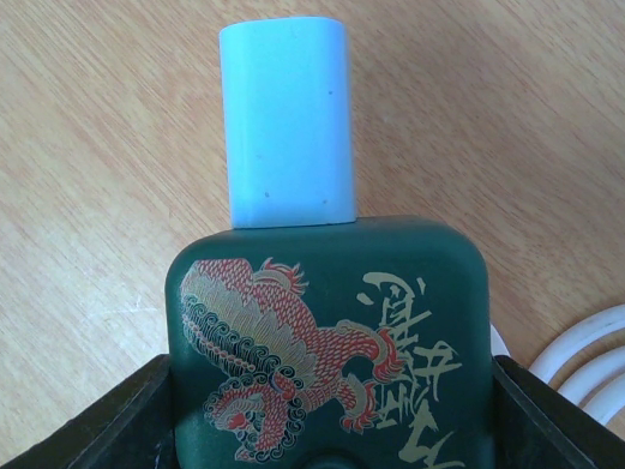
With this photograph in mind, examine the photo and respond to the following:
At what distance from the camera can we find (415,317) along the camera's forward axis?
77mm

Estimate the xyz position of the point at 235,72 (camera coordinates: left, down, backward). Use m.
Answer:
(0.015, -0.032, -0.093)

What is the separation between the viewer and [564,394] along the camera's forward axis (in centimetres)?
15.6

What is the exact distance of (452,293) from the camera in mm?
77

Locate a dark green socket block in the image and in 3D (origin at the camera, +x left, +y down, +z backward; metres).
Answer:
(332, 348), at (-0.003, 0.019, -0.079)

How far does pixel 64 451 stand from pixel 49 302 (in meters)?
0.137

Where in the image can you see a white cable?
(619, 360)

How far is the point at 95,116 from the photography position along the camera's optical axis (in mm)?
173

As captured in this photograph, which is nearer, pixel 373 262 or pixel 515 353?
pixel 373 262

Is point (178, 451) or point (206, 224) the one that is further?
point (206, 224)

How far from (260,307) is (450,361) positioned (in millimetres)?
32

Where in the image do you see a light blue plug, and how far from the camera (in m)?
(289, 127), 0.092 m

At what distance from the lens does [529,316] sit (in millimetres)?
158

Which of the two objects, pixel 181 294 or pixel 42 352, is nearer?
pixel 181 294

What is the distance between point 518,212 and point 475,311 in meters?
0.092

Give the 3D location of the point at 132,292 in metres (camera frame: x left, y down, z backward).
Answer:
(0.066, 0.021, -0.177)

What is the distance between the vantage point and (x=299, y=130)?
92 mm

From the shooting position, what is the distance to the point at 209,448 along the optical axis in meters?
0.082

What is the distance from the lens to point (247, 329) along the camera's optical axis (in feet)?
0.262

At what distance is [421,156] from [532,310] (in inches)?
2.52
